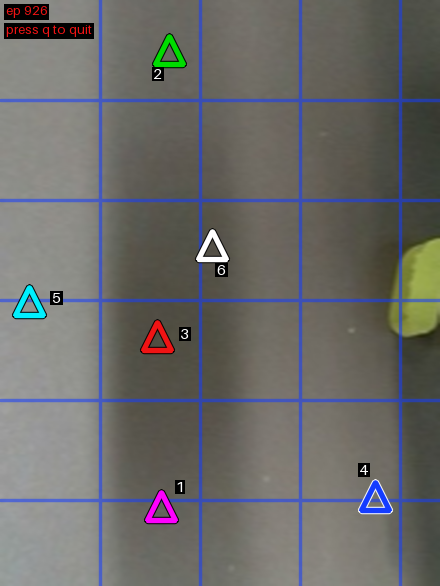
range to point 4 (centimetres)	18.6
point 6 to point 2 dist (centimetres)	4.7
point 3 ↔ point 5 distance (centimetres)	2.9
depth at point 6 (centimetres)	18.3
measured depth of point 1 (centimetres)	17.2
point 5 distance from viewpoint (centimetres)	17.0
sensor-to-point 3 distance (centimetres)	17.7
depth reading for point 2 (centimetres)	18.6
